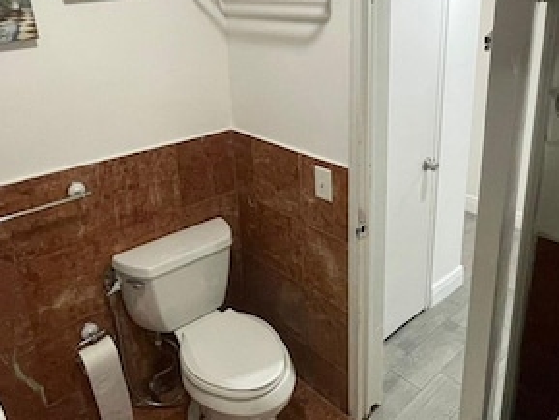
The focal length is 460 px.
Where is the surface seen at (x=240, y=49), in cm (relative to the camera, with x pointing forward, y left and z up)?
(179, 14, 66)

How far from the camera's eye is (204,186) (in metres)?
2.01

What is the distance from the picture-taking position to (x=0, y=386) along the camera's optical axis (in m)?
1.82

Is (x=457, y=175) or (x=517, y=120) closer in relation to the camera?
(x=517, y=120)

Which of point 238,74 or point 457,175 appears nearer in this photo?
point 238,74

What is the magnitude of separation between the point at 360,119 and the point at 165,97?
787mm

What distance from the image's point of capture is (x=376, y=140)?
4.93 ft

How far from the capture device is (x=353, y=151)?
1506 mm

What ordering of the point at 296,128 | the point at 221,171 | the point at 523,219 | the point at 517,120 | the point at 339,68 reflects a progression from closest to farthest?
the point at 517,120 → the point at 523,219 → the point at 339,68 → the point at 296,128 → the point at 221,171

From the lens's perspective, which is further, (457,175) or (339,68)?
(457,175)

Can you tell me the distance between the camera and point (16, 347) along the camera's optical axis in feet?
5.92

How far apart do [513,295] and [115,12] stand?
5.02ft

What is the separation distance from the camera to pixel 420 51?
1798 mm

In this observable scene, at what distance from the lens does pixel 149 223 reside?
6.31 ft

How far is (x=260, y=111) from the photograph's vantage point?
72.2 inches

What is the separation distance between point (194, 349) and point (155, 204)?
55cm

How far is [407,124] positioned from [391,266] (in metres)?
0.66

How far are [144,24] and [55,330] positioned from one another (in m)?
1.12

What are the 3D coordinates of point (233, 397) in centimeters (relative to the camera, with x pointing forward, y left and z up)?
(167, 12, -58)

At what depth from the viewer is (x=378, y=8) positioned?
1.32 m

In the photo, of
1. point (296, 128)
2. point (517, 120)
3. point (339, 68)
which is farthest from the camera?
point (296, 128)

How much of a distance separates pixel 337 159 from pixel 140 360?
3.97ft

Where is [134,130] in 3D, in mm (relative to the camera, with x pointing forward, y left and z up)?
(1775, 511, 317)
